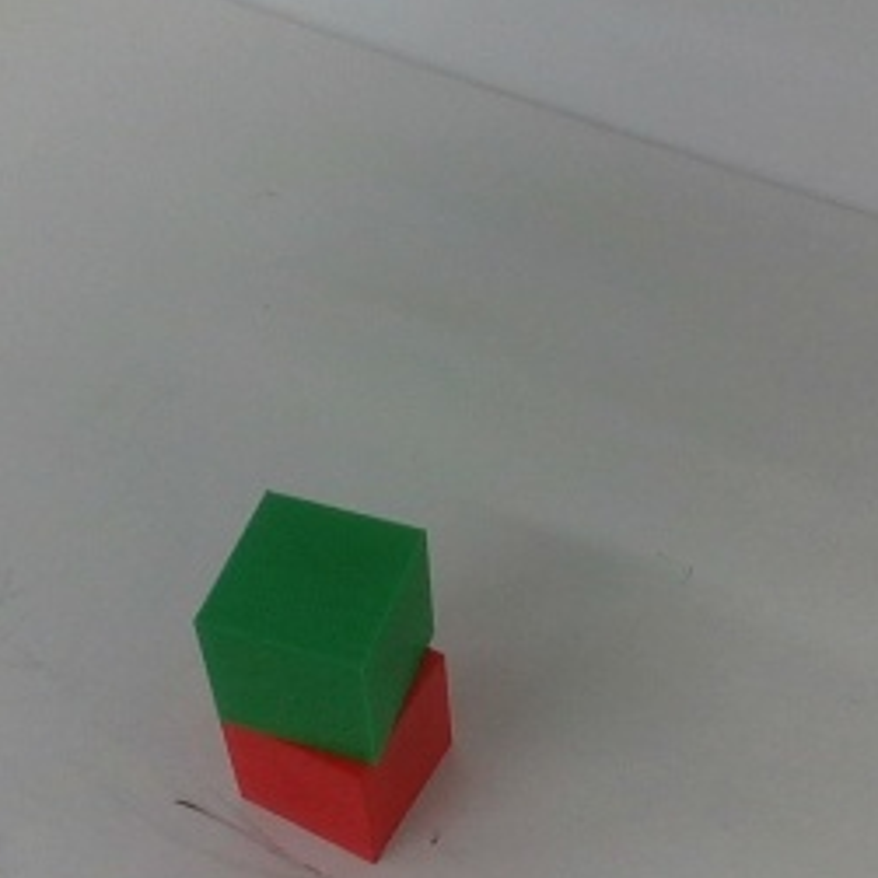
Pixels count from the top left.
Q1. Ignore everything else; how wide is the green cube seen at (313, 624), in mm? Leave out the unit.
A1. 62

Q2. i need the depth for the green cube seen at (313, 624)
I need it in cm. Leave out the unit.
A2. 41.5

